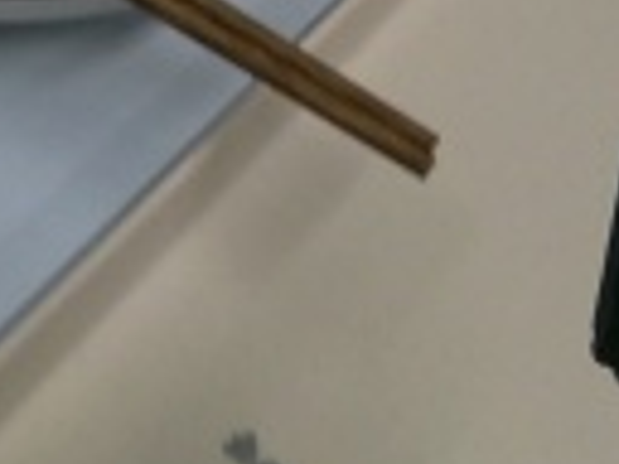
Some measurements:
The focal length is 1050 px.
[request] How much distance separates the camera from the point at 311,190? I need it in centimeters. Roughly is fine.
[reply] 23 centimeters
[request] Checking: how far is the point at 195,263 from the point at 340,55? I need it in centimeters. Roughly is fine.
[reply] 7 centimeters
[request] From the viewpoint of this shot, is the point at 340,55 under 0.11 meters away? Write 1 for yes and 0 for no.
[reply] 0
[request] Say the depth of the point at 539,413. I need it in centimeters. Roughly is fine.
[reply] 21 centimeters
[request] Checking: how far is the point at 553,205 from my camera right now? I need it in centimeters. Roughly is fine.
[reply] 24 centimeters
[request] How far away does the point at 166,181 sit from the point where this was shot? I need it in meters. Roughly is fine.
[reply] 0.21 meters
